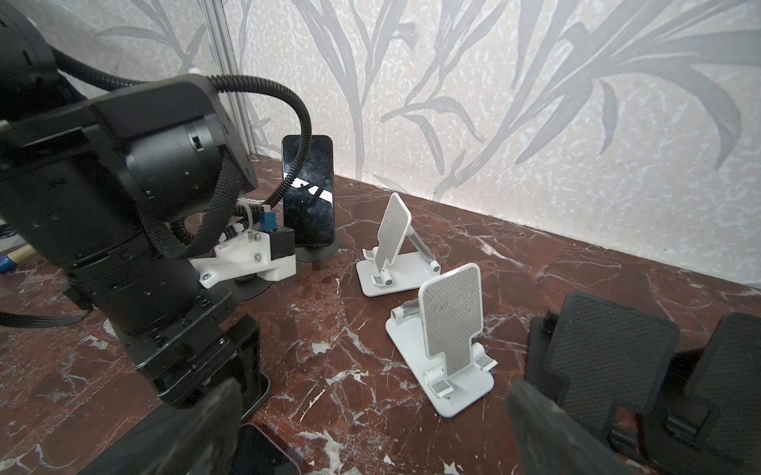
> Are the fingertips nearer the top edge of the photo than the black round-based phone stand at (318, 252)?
No.
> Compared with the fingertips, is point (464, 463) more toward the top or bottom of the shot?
Point (464, 463) is nearer the bottom of the shot than the fingertips.
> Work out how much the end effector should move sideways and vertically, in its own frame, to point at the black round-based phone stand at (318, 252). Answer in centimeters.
Move 8.7 centimeters to the left and 11.8 centimeters down.
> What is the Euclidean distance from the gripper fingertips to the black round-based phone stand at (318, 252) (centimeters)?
The gap is 33.8 centimeters.
